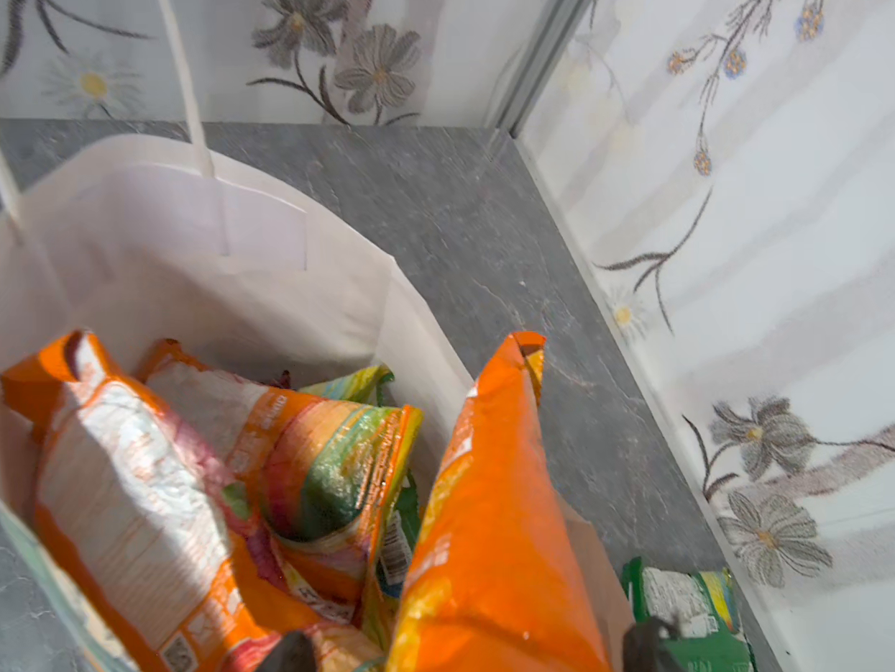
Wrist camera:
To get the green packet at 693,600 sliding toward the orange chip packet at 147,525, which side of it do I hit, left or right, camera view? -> right
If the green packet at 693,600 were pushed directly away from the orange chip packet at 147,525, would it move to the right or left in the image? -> right
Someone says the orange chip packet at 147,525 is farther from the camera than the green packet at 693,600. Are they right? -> no
